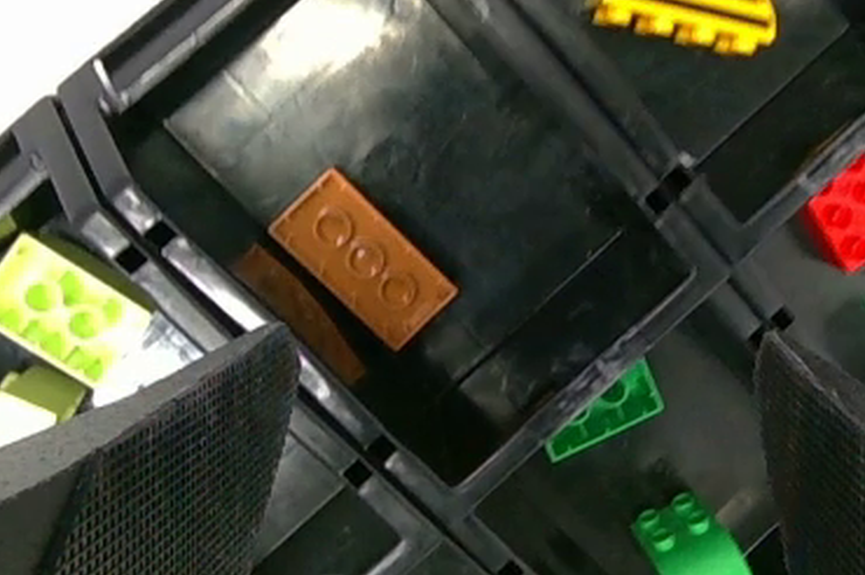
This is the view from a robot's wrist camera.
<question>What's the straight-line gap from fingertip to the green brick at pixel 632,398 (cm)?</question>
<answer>Approx. 21.4 centimeters.</answer>
